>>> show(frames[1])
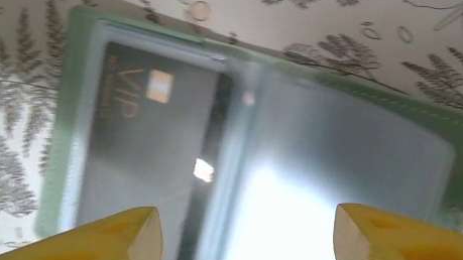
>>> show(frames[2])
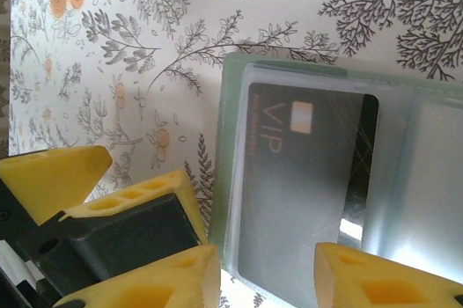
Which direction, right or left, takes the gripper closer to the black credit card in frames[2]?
Right

